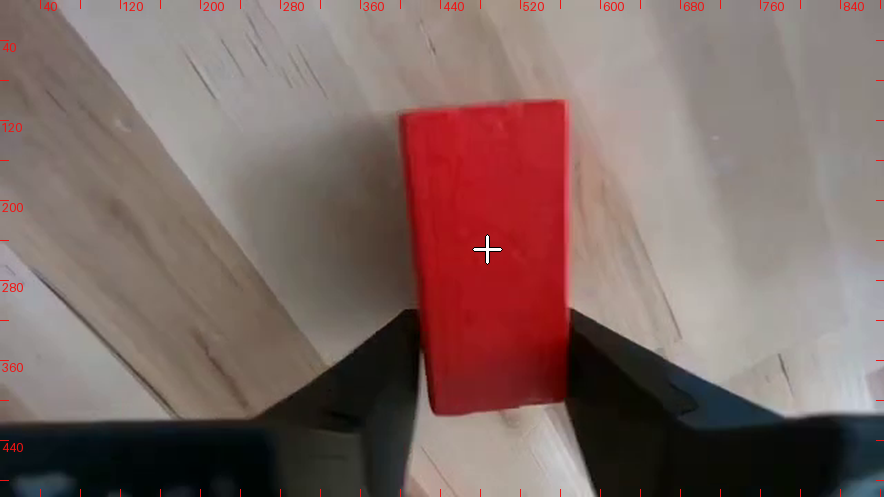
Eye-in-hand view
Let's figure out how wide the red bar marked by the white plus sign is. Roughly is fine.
3 cm
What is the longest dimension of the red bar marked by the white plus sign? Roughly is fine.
6 cm
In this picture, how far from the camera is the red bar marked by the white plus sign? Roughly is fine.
8 cm
